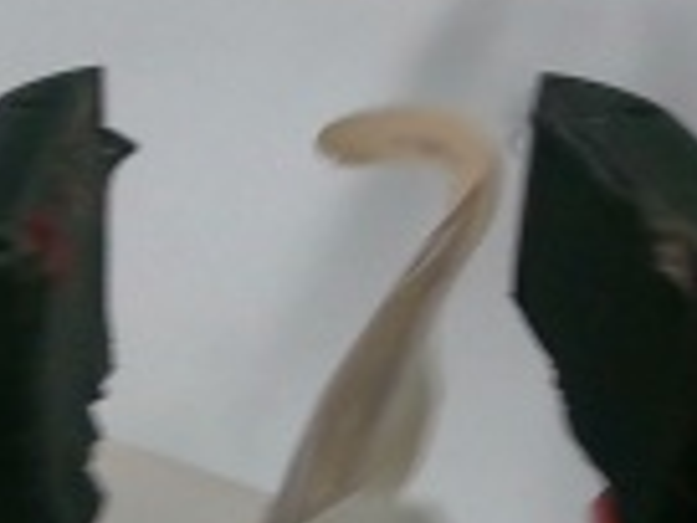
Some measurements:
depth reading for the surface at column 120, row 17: 415 mm
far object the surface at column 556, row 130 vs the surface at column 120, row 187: The surface at column 120, row 187
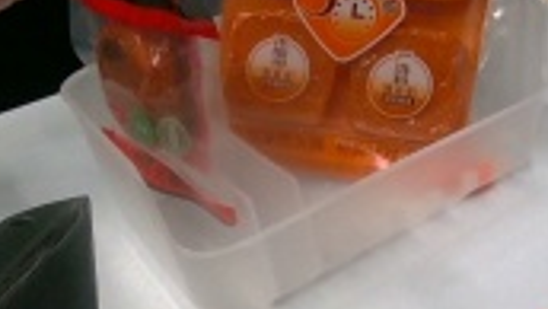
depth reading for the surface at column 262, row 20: 394 mm
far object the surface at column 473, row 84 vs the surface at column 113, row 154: The surface at column 473, row 84
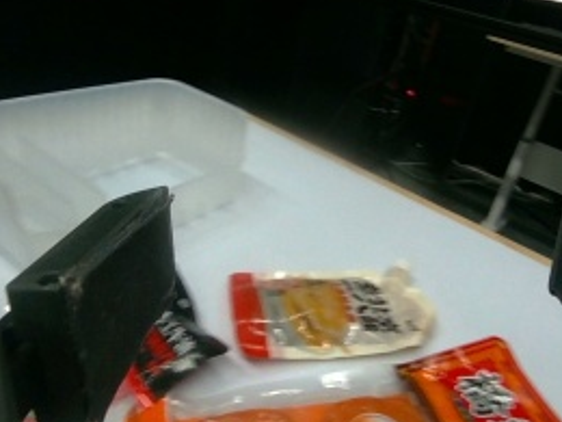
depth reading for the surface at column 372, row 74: 1627 mm
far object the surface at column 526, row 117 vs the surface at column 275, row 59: The surface at column 526, row 117
